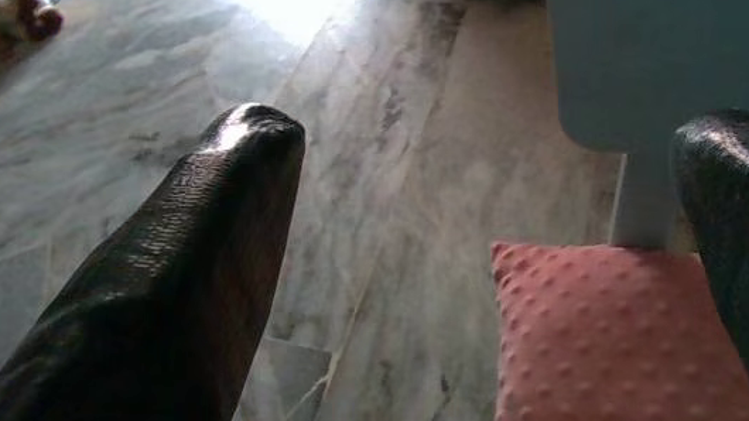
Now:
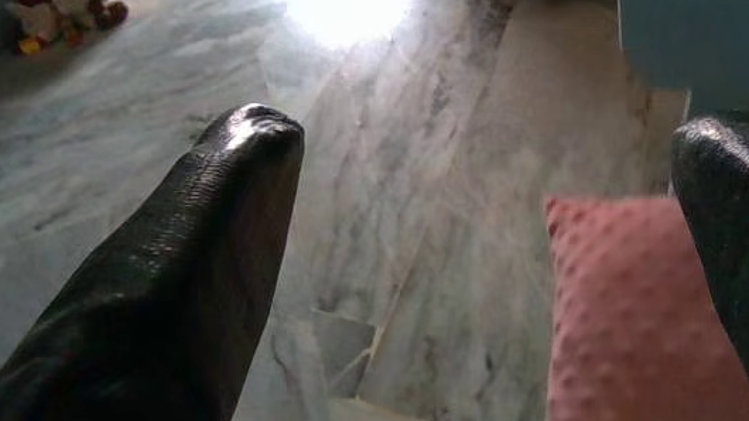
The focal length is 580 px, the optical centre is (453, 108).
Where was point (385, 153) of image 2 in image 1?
[337, 170]
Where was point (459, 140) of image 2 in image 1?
[412, 155]
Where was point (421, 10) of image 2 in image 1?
[372, 17]
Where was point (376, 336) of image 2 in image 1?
[332, 363]
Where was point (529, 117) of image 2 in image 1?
[481, 130]
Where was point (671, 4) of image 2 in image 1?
[605, 78]
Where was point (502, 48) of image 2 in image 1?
[453, 57]
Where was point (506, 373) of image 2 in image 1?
[461, 394]
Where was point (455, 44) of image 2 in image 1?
[407, 53]
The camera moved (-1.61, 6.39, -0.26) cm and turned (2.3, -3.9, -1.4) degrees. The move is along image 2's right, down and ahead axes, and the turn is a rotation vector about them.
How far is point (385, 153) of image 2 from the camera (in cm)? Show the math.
In image 1: (337, 170)
Lens distortion: small
With the camera's turn undone = (337, 170) rotated by (-2.3, 3.9, 1.4) degrees = (375, 190)
Parallax in y = 190 - 153 = 37 px
Pixels from centre = 190 - 108 = 82 px
Depth = (focal length × move down - pixels from centre × move ahead) / parallax = (580 × 6.39 - 82 × (-0.26)) / 37 = (3706.2 - (-21.32)) / 37 = 3727.52 / 37 = 100.7 cm
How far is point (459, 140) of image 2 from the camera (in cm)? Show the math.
In image 1: (412, 155)
Lens distortion: small
With the camera's turn undone = (412, 155) rotated by (-2.3, 3.9, 1.4) degrees = (450, 178)
Parallax in y = 178 - 140 = 38 px
Pixels from centre = 178 - 108 = 70 px
Depth = (focal length × move down - pixels from centre × move ahead) / parallax = (580 × 6.39 - 70 × (-0.26)) / 38 = (3706.2 - (-18.2)) / 38 = 3724.4 / 38 = 98.0 cm
